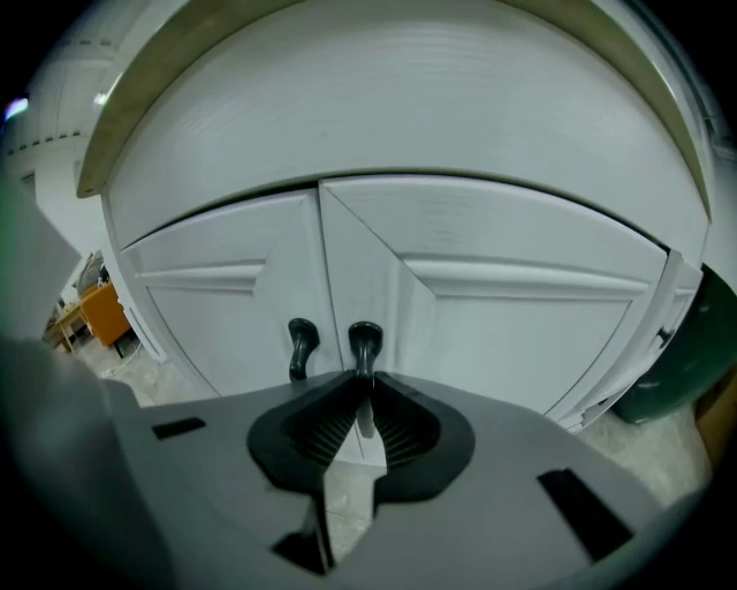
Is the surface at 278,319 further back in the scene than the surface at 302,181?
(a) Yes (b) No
a
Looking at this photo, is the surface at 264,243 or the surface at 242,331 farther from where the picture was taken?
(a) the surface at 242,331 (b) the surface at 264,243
a
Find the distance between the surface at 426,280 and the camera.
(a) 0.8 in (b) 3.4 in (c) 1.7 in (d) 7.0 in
b
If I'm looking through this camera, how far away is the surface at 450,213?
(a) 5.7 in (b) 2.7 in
b
